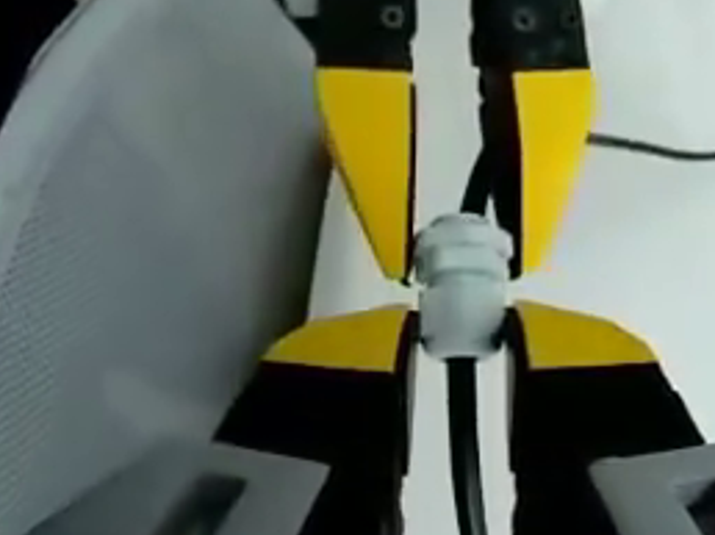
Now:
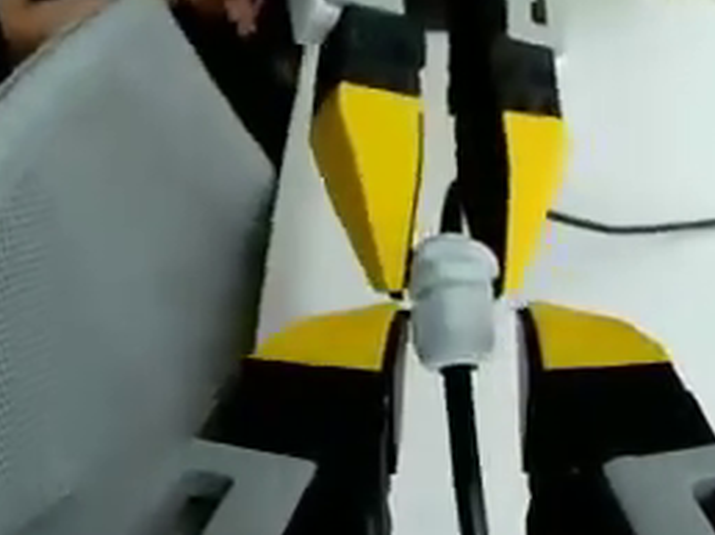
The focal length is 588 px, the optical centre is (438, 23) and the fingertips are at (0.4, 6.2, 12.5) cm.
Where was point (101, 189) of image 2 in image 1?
[161, 124]
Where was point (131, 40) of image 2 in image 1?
out of view
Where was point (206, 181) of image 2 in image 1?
[272, 104]
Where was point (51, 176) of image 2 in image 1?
[108, 120]
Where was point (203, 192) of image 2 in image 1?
[269, 115]
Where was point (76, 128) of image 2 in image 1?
[131, 70]
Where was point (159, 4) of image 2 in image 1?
out of view
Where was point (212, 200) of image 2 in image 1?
[278, 123]
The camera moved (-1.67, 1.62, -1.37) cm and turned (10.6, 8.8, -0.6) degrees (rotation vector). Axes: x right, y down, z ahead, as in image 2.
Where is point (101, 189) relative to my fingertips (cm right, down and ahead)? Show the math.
Match in image 1: (161, 124)
Lens distortion: too large to triangulate
Estimated depth ≈ 26.1 cm
Right of the camera ≈ -17.6 cm
Down from the camera ≈ 8.7 cm
From the fingertips = (right, down, depth) − fingertips = (-17.6, 8.7, 26.1) − (0.4, 6.2, 12.5) = (-18.0, 2.5, 13.6) cm
Between the fingers? no
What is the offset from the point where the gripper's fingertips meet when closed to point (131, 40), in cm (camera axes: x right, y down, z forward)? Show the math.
Match in image 1: out of view, so can't triangulate
Estimated depth ≈ 29.5 cm
Right of the camera ≈ -17.0 cm
Down from the camera ≈ 0.9 cm
From the fingertips = (right, down, depth) − fingertips = (-17.0, 0.9, 29.5) − (0.4, 6.2, 12.5) = (-17.4, -5.3, 17.0) cm
Between the fingers? no
